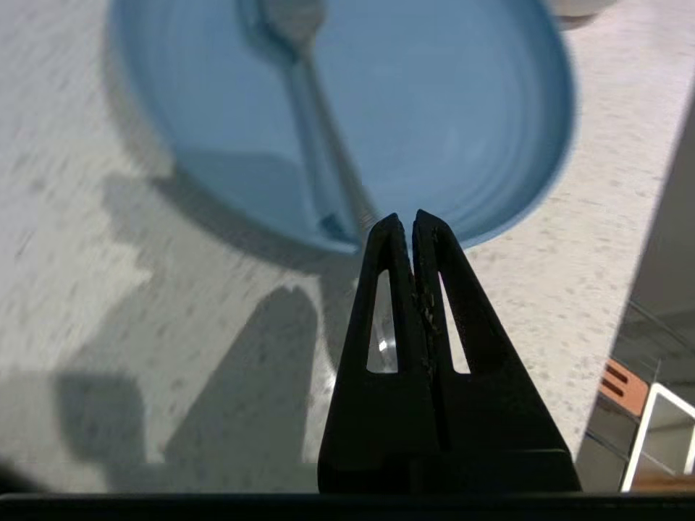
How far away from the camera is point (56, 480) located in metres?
0.15

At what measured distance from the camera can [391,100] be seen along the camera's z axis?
0.715 feet

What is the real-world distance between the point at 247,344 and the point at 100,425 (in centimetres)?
5.6

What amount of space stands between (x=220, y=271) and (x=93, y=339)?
50 millimetres

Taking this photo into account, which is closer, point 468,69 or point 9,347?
point 9,347

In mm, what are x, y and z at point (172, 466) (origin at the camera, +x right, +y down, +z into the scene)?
(-60, 71, 162)

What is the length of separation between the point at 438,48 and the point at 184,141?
0.433 feet

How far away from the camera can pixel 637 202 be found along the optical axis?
24.4 centimetres

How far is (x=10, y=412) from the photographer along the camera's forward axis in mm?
157

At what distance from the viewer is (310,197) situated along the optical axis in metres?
0.20

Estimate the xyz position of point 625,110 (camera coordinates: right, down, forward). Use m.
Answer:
(0.160, -0.086, 0.262)

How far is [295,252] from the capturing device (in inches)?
7.71

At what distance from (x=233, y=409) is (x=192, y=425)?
0.049 feet

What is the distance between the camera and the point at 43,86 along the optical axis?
0.631 feet

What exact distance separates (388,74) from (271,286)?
4.51 inches

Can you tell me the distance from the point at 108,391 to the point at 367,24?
193 mm

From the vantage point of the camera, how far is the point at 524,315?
0.690ft

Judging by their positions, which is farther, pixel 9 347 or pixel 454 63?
pixel 454 63

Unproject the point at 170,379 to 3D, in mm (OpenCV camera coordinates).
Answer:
(-64, 43, 170)

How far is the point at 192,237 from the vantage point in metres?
0.19
